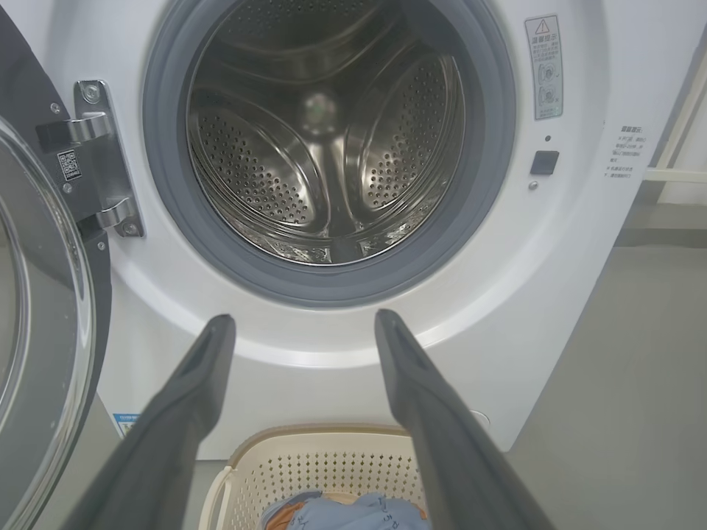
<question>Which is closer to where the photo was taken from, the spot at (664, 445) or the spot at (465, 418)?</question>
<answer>It looks like the spot at (465, 418) is nearer.</answer>
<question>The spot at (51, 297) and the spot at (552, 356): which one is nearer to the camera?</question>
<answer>It's the spot at (51, 297).</answer>
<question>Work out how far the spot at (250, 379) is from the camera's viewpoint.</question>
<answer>The camera is 41.5 cm from the spot at (250, 379).</answer>
